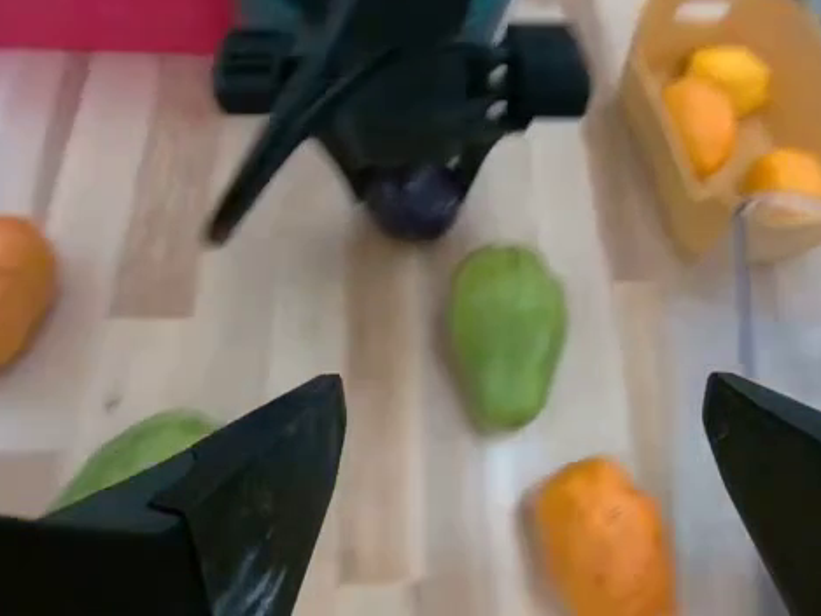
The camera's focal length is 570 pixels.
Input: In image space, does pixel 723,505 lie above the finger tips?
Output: No
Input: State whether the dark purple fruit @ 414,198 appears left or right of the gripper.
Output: Left
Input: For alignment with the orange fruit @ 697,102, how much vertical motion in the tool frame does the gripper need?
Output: Up by 51 mm
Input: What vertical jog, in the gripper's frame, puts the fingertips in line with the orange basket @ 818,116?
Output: Up by 41 mm
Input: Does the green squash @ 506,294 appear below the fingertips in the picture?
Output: No
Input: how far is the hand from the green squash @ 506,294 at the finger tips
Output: 205 mm
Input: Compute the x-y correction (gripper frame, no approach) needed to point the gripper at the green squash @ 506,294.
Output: Right by 7 mm and down by 48 mm
